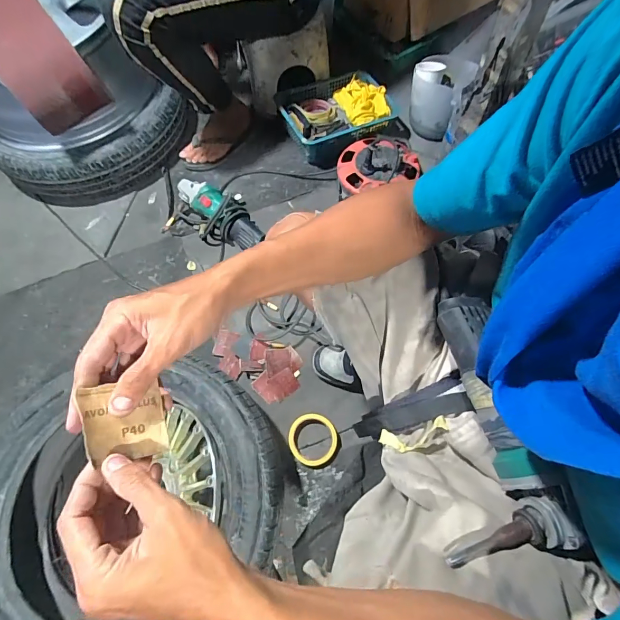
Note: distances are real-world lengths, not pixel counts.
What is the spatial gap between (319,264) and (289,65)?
2.866 feet

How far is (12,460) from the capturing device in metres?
0.620

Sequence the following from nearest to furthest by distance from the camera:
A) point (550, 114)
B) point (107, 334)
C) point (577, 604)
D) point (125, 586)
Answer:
point (125, 586) < point (550, 114) < point (107, 334) < point (577, 604)

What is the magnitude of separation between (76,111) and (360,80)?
72.5cm

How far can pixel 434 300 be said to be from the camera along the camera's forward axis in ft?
1.451

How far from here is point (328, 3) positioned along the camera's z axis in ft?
2.824

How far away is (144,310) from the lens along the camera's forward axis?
0.297 metres

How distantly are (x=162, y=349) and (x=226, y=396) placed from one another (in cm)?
37.2

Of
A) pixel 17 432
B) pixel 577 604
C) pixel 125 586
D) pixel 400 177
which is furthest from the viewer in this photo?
pixel 400 177

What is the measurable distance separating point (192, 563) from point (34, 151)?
3.483 ft

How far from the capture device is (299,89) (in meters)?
1.006

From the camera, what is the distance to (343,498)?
68.7cm

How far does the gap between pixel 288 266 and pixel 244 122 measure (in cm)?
89.8

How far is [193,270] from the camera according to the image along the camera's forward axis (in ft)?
3.037

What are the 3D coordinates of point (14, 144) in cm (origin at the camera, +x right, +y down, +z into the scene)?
(-73.0, -40.8, 91.4)

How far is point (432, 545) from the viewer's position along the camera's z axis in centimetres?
33.0

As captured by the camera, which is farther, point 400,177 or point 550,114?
point 400,177

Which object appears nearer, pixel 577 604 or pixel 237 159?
pixel 577 604

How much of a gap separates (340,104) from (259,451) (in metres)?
0.953

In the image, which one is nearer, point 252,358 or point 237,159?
point 252,358

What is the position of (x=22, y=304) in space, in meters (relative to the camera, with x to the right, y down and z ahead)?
(-0.701, -0.012, 0.901)

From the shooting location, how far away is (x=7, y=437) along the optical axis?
2.044 ft

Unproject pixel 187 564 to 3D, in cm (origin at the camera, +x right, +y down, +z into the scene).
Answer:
(-7.5, 15.7, 22.8)
